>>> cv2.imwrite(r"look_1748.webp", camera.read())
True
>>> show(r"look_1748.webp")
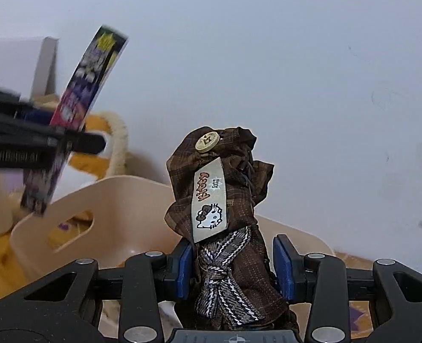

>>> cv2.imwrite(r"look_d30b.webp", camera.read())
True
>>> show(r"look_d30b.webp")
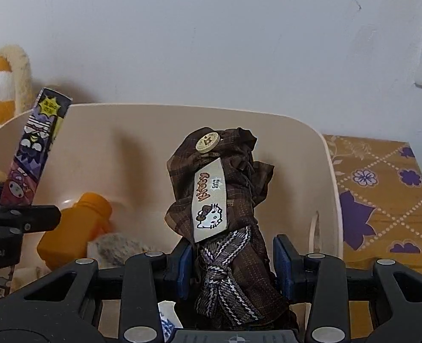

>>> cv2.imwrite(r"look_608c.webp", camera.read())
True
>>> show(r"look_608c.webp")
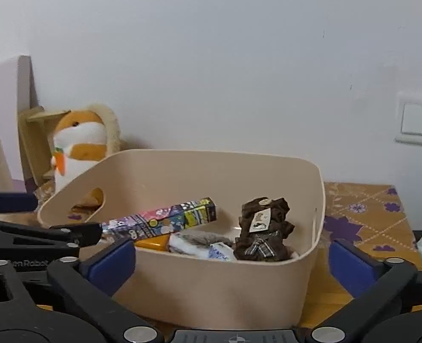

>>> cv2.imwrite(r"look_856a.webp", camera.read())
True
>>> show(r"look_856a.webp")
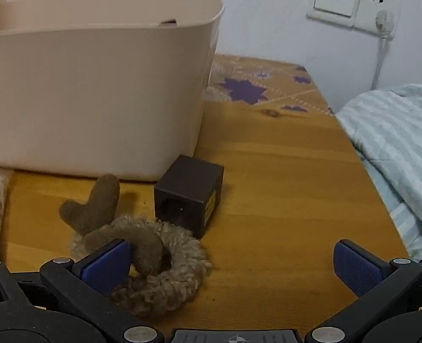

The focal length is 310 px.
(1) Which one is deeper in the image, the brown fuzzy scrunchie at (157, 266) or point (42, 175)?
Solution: Point (42, 175) is farther.
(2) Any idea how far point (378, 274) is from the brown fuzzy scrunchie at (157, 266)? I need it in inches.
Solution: About 4.4 inches, straight-line.
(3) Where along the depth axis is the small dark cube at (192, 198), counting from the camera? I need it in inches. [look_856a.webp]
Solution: The camera is 7.2 inches from the small dark cube at (192, 198).
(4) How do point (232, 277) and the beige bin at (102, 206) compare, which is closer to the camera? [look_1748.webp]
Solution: The closer one is point (232, 277).
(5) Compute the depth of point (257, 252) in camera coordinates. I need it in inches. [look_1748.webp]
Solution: Looks like 4.6 inches.
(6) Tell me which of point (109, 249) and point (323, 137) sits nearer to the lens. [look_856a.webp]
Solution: Point (109, 249) is closer to the camera.
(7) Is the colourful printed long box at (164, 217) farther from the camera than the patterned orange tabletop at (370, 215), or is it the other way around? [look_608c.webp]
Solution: The patterned orange tabletop, by depth.
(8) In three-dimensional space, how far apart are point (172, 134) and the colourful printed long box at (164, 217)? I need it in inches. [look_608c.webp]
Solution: Close to 10.6 inches.
